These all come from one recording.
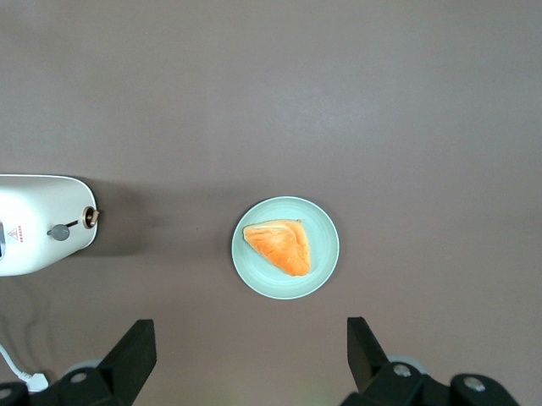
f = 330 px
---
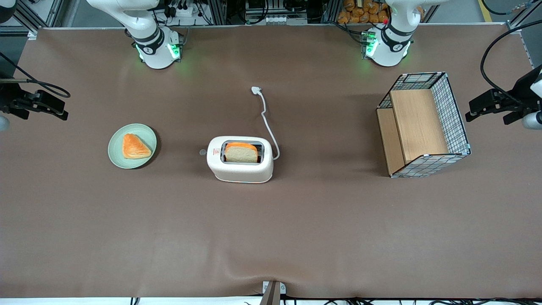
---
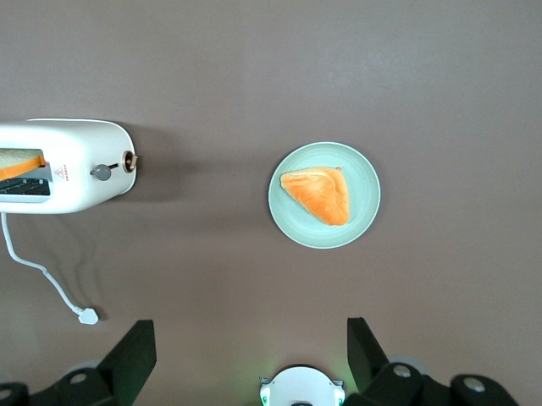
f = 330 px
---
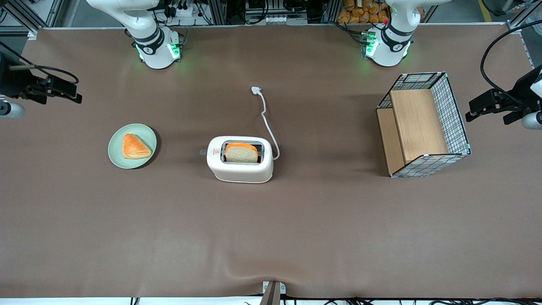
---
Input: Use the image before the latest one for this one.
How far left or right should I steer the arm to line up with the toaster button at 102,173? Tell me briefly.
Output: Looks like 9.5 inches left.
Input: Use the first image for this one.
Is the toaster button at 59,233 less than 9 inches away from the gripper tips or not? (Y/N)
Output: N
